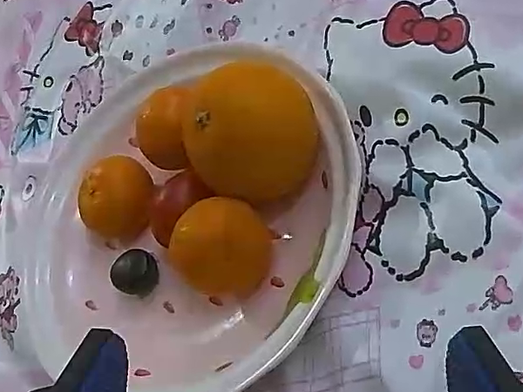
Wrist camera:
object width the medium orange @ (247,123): 5.9 cm.
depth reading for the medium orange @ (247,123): 21.9 cm.
